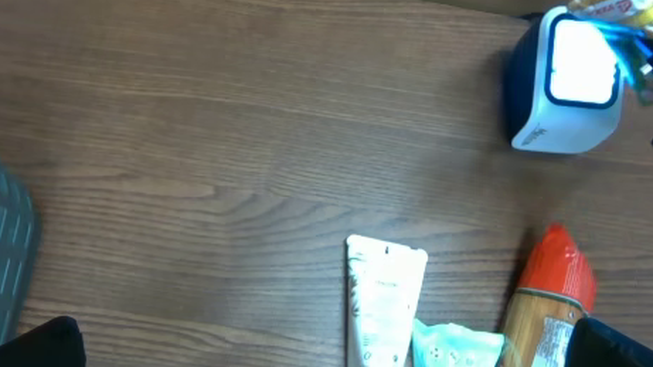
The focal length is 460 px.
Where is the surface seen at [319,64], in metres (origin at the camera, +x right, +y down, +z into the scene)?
(-0.008, -0.126, 0.487)

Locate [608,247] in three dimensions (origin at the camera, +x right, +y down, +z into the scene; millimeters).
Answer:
(284, 64, 466)

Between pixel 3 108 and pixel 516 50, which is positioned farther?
pixel 516 50

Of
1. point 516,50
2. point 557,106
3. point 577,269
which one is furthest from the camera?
point 516,50

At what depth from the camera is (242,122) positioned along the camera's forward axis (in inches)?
17.99

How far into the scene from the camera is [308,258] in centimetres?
42.6

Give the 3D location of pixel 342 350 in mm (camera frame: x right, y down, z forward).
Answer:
(13, 147, 406)

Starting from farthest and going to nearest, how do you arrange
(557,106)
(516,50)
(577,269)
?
(516,50) > (557,106) > (577,269)

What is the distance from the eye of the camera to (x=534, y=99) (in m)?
0.432

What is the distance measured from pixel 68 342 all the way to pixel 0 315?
1.076 feet

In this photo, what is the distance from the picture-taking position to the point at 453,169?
0.470 metres

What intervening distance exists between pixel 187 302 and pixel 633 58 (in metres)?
0.389

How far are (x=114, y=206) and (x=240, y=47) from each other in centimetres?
20.4

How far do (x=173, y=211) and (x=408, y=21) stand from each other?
0.326 meters

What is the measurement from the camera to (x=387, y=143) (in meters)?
0.469

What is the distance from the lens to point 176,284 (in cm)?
40.5

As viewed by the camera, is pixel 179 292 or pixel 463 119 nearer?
pixel 179 292

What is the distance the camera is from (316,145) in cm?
46.0

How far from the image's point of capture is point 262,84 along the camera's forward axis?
472 millimetres

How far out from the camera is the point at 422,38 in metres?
0.511

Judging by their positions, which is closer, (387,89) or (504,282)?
(504,282)

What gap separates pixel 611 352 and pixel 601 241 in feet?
1.468

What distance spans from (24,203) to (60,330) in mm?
340
